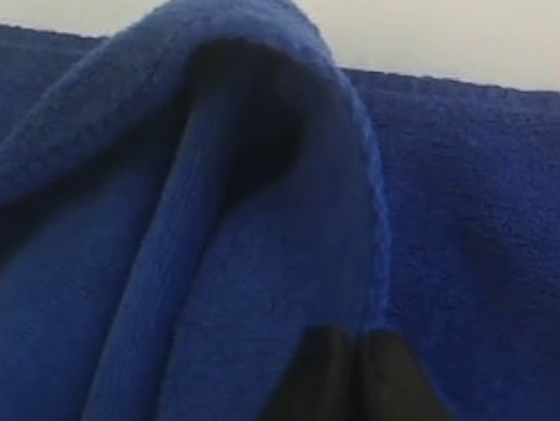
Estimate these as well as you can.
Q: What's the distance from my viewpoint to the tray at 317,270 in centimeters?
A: can't see any tray
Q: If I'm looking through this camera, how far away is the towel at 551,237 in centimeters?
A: 17.0 cm
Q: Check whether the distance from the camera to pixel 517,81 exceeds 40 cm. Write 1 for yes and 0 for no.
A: 0
